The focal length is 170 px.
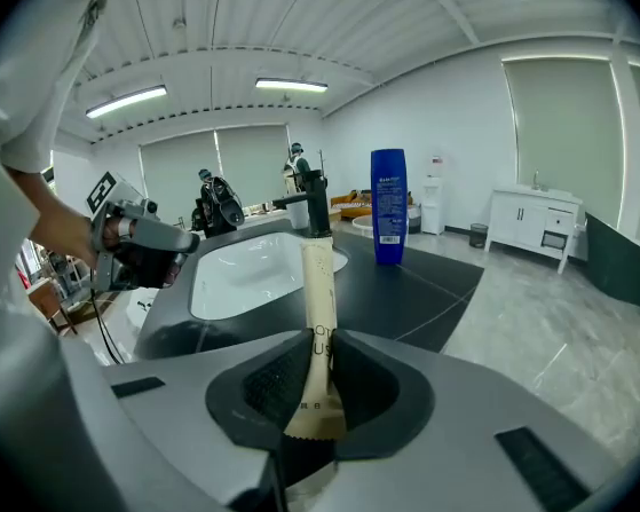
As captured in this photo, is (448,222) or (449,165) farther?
(448,222)

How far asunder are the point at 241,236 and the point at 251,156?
3.934 m

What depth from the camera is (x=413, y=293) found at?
20.6 cm

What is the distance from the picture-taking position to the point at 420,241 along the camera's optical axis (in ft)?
7.685

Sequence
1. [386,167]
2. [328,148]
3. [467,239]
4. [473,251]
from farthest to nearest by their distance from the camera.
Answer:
[328,148]
[467,239]
[473,251]
[386,167]

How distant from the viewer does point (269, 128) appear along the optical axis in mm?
3527

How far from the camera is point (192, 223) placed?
3254 millimetres

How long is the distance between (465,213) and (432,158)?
39.09 inches

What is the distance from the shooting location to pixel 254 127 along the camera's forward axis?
3358 millimetres

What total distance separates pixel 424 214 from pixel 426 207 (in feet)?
0.407

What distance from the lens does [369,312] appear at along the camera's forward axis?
19.3cm

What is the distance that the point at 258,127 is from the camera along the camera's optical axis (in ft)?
11.140

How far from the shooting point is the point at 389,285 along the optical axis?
0.761 ft

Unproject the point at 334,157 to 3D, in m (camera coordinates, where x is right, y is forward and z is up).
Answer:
(0.389, 4.123, 2.595)

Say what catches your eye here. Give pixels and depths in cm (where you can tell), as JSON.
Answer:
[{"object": "black sink counter", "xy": [417, 283], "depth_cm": 22.3}, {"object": "slim cream plastic tube", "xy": [320, 283]}]

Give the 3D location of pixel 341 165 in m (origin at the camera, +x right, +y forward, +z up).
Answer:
(0.557, 4.060, 2.320)

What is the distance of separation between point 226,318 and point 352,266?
214 mm

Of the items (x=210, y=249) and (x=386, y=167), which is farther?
(x=210, y=249)
